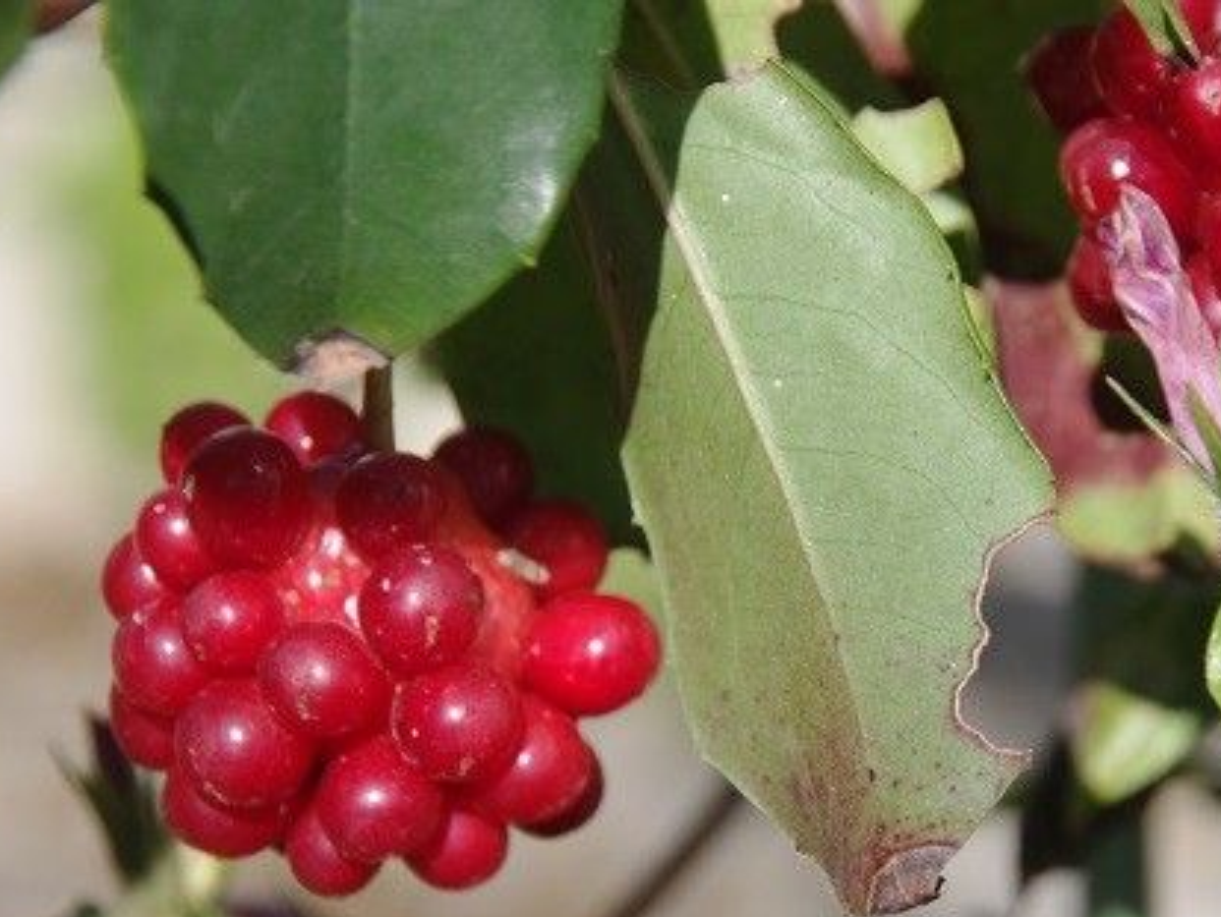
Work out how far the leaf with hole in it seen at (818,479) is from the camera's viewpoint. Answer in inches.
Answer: 10.5 in.
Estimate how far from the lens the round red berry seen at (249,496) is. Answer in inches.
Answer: 10.8 in.
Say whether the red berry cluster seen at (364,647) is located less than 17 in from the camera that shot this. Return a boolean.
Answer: True
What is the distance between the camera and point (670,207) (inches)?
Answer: 10.8 in.
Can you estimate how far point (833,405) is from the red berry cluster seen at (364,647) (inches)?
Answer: 1.3 in.
